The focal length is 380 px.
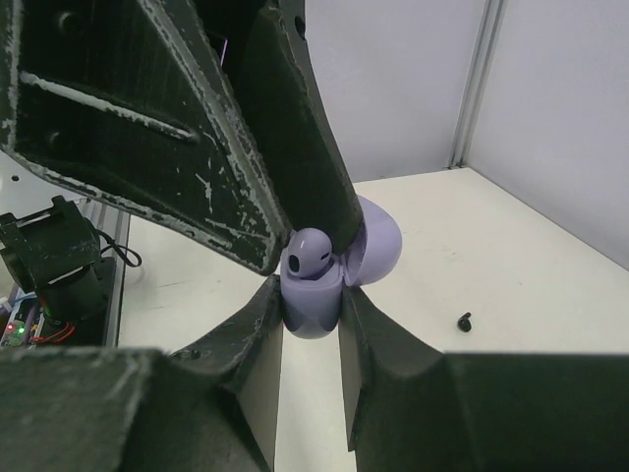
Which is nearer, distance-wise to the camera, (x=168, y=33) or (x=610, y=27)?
(x=168, y=33)

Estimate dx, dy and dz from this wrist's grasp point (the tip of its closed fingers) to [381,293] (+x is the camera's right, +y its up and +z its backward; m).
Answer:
(0.089, -0.055, -0.360)

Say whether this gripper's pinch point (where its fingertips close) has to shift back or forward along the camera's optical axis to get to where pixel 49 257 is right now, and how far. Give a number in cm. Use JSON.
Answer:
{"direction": "forward", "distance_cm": 22.9}

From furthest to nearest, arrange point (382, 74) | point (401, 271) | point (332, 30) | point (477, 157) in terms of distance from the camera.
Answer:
point (477, 157)
point (382, 74)
point (332, 30)
point (401, 271)

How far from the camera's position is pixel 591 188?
0.614 meters

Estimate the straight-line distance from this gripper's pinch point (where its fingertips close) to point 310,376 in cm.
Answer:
28.5

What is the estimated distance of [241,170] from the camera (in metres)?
0.088

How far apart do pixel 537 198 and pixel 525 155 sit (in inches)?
3.33

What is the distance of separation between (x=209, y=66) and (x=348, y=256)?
2.66 inches

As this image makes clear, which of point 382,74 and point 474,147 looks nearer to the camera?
point 382,74

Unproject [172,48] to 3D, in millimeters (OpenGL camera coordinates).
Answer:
(-34, 45, -89)

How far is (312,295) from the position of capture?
11.6 cm

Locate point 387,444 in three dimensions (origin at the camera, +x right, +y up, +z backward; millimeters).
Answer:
(12, -34, -62)

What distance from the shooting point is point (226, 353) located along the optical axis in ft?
0.249

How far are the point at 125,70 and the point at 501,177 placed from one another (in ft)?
2.710

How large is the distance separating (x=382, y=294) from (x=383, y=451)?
0.452 m

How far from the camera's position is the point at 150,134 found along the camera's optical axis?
0.098 metres

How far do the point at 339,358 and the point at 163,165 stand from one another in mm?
365

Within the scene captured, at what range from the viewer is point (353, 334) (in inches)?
3.82

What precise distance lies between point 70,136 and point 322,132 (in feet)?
0.242

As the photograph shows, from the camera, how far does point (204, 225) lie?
95 mm

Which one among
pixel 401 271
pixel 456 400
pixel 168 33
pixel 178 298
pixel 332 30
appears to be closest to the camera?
pixel 456 400

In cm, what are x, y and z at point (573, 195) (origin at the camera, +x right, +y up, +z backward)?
(43.9, 7.4, -64.5)

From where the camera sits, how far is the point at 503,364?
0.033m

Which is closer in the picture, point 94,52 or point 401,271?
point 94,52

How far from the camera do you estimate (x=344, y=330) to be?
12.1 cm

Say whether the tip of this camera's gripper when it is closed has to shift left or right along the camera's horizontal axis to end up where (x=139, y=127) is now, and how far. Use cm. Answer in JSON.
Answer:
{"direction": "left", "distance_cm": 4.5}
